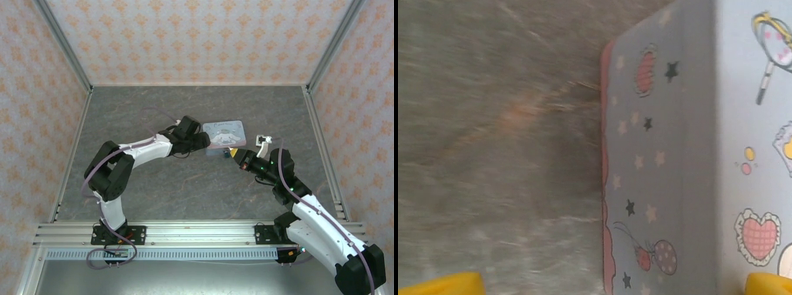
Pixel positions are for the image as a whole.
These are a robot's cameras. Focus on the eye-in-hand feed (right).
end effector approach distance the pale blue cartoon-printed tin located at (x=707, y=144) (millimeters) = 15
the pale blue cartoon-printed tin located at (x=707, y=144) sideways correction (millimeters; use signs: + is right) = 25
